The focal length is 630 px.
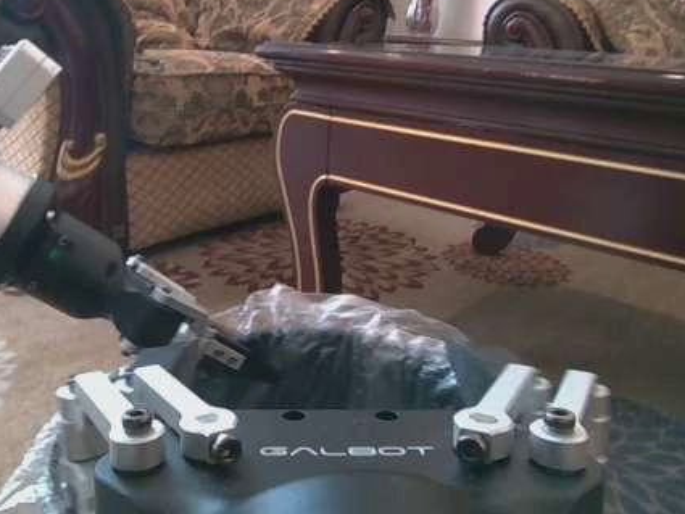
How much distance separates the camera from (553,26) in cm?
186.0

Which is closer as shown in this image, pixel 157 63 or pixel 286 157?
pixel 286 157

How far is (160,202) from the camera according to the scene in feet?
4.586

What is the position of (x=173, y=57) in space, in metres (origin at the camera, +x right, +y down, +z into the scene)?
(-0.372, -0.439, 1.336)

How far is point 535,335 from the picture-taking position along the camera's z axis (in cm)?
123.3

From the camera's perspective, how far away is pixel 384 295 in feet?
4.439

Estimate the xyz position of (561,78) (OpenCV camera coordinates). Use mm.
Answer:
(241, -199, 704)

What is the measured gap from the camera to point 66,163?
1.178 meters

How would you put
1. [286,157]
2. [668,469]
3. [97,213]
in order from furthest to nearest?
[97,213] > [286,157] > [668,469]

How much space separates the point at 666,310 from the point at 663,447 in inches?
20.89

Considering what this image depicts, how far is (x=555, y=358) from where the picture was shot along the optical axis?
45.44 inches

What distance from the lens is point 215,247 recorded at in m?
1.556

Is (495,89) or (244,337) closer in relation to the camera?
(244,337)

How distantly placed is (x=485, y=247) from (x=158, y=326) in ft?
4.542

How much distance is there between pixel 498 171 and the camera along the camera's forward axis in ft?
2.672

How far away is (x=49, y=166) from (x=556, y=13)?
1481 millimetres

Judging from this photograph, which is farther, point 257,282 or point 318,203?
point 257,282

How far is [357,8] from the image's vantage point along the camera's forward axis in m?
1.728

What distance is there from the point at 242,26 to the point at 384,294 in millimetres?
929

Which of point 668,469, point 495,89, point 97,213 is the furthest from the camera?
point 97,213

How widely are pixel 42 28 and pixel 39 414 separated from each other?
673 millimetres

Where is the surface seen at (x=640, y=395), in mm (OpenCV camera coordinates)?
(473, 219, 1060)

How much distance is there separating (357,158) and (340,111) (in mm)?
75
